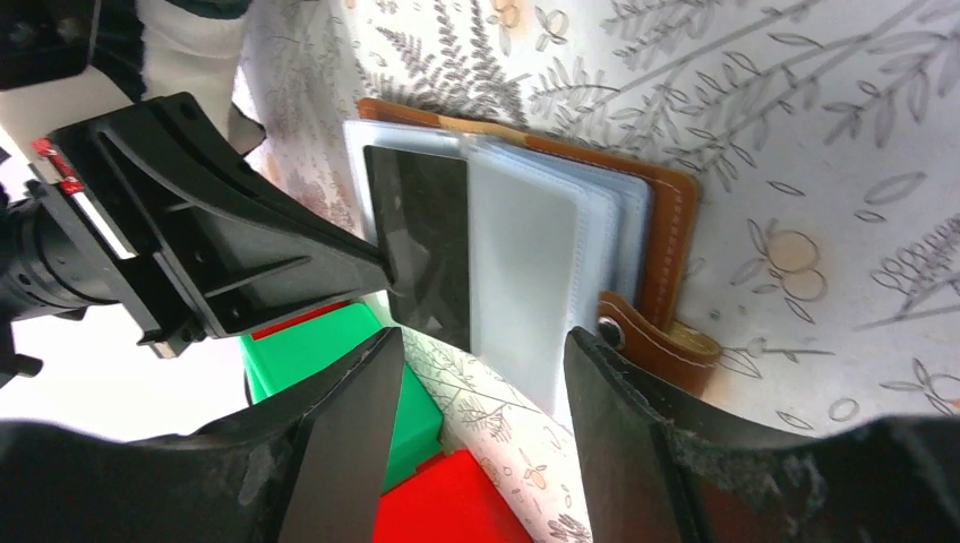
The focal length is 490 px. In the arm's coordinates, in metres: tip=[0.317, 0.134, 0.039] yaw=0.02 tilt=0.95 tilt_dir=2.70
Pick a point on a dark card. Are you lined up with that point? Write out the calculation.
Dark card: pixel (418, 181)
Spot straight below the gripper: (542, 308)
Offset right in the picture ≈ -0.061 m
Offset up in the picture ≈ 0.030 m
Picture right, in the arm's axes = (cos(yaw), sin(yaw)) = (cos(0.02), sin(0.02)) = (1.000, 0.020)
Picture up, in the arm's axes = (-sin(yaw), cos(yaw)) = (-0.020, 1.000)
Move = offset right · picture right + offset up · picture up = -0.061 · (1.000, 0.020) + 0.030 · (-0.020, 1.000) = (-0.062, 0.029) m
Target = tip + move = (0.317, 0.134) + (-0.062, 0.029) = (0.255, 0.163) m
Length of the move = √((-0.062)² + 0.029²) = 0.068 m
Lined up (within 0.02 m)? 0.068 ≥ 0.02, so no
